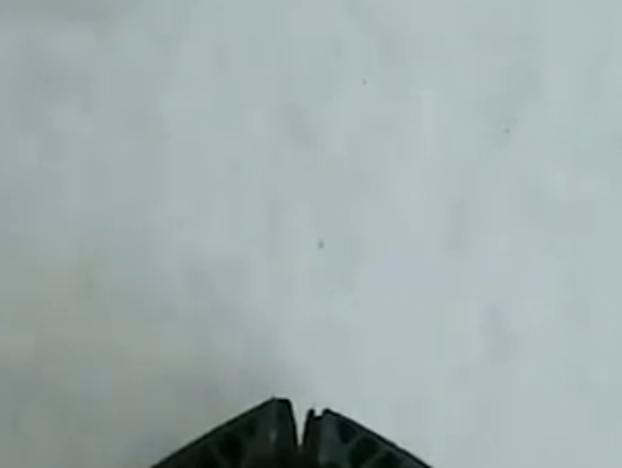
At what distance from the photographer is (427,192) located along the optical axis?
165 millimetres

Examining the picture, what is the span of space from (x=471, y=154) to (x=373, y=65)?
0.92 inches

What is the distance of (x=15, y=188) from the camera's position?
0.150 meters

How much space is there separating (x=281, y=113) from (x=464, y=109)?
0.110 ft

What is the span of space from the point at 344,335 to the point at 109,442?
0.136 feet

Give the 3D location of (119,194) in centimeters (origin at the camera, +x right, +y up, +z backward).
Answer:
(-3.1, 0.6, -15.4)

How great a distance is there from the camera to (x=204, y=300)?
0.154 m

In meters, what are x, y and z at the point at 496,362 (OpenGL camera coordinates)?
(0.033, -0.023, -0.162)

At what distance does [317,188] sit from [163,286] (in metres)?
0.031

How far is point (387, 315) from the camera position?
15.9 centimetres

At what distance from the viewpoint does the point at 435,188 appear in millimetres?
165

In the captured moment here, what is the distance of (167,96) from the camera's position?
0.158 metres

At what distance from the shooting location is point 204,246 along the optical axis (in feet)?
0.509

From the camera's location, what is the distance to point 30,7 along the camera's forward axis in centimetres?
15.5

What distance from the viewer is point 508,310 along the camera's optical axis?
0.164 m

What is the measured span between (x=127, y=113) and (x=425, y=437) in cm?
7.3

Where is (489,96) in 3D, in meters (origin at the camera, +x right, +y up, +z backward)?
(0.033, 0.025, -0.171)
